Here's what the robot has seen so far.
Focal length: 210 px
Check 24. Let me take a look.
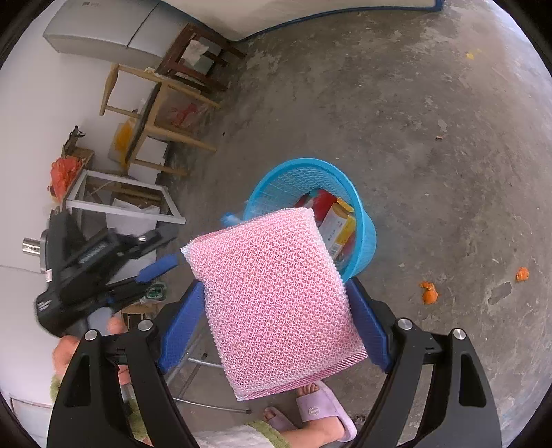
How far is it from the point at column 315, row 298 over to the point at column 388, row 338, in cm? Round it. 5
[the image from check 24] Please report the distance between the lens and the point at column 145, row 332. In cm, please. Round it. 7
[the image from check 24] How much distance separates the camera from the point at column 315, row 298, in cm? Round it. 11
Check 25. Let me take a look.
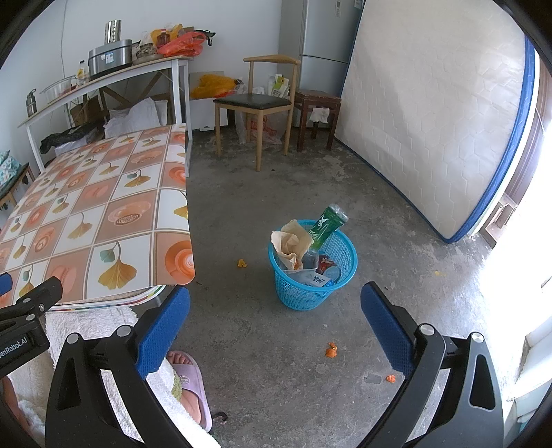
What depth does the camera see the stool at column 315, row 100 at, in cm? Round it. 122
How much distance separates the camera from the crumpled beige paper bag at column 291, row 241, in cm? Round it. 62
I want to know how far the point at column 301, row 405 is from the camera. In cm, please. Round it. 43
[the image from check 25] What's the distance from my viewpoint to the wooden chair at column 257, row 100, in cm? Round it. 111
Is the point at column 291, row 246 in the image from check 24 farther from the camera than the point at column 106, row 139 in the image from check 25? No.
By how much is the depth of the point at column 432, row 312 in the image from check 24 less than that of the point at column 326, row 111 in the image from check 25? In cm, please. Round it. 101
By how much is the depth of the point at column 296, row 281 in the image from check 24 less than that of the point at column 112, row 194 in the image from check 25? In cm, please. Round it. 17
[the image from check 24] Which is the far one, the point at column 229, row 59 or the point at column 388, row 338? point at column 229, row 59
